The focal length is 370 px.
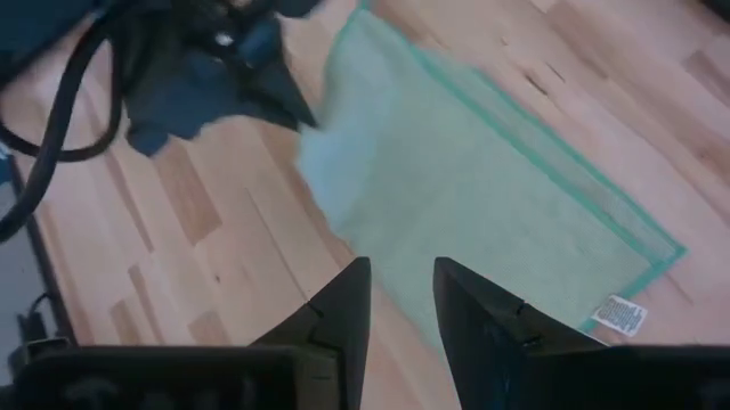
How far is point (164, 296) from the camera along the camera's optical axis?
0.412 meters

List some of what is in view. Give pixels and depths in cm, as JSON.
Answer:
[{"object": "small white tag", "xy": [622, 313], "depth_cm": 29.6}, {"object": "towel", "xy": [491, 181], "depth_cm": 34.2}]

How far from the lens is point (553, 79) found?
34.4 cm

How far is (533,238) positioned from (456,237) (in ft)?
0.215

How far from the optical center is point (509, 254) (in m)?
0.327

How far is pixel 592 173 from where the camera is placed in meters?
0.320

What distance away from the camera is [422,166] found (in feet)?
1.187

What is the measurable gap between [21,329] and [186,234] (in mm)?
208

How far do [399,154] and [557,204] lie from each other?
0.494 ft

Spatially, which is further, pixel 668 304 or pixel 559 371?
pixel 668 304

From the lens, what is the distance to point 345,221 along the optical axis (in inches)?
14.67

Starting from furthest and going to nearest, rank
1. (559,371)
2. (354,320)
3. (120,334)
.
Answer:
(120,334) → (354,320) → (559,371)

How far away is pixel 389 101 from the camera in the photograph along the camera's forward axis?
0.384 metres

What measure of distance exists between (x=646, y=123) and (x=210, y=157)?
0.439 metres

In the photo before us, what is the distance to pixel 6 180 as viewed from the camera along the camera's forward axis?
0.514 metres

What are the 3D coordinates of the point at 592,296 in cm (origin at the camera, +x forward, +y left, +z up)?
(30.4, -18.6, -7.4)

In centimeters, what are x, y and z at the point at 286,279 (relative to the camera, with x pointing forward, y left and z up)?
(37.8, 8.2, -7.4)

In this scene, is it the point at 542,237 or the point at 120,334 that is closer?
the point at 542,237
